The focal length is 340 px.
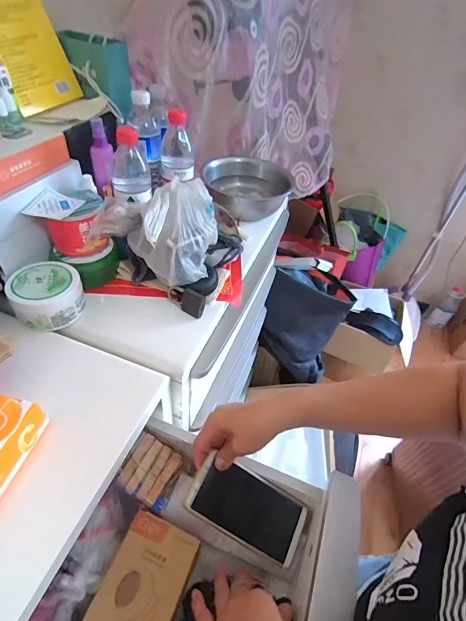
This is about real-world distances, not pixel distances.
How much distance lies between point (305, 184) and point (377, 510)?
1189mm

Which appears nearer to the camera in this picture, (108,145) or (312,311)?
(108,145)

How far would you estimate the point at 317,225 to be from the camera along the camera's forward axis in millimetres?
1638

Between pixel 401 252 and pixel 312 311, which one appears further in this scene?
pixel 401 252

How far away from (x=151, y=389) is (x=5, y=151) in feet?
1.239

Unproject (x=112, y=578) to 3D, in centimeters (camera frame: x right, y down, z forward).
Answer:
(-13.2, 29.3, 37.7)

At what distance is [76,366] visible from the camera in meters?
0.468

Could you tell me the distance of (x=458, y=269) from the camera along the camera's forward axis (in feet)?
5.673

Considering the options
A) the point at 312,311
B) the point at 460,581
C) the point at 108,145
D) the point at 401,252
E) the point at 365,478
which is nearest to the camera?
the point at 460,581

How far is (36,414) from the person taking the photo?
0.363 meters

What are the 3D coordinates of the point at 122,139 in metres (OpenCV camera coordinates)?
(-0.168, -0.260, 0.525)

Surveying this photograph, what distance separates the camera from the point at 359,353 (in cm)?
140.6

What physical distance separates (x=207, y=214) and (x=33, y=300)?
265 mm

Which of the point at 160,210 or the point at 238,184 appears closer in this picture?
the point at 160,210

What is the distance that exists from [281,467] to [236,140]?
3.153 ft

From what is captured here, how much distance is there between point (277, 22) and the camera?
726 mm

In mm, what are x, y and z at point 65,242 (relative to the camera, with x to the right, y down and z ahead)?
(-251, -102, 517)

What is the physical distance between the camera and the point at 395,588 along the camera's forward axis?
0.841 ft

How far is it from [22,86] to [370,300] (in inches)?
55.91

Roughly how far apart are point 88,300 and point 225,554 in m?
0.415

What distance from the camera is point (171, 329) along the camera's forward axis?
20.93 inches

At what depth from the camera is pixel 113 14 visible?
712 mm

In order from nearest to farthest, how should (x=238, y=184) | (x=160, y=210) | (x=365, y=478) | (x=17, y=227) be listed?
1. (x=160, y=210)
2. (x=17, y=227)
3. (x=238, y=184)
4. (x=365, y=478)
